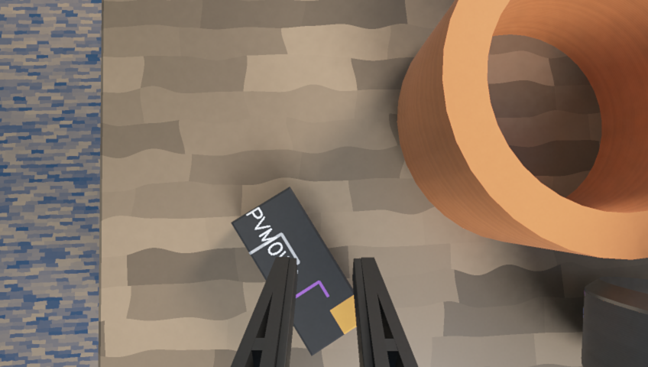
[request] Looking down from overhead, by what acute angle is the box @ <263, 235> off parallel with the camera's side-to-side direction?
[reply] 58 deg
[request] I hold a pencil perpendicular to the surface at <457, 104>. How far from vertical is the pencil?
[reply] 0 deg
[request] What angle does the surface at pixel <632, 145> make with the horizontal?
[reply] 90 deg
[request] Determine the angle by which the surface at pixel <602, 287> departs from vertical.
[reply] 15 deg
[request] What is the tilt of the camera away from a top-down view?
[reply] 5 deg
